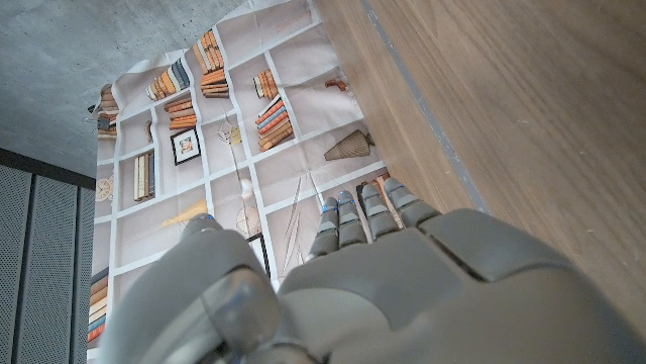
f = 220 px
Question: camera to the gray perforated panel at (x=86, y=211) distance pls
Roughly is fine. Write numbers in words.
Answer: One hundred twenty-eight centimetres.

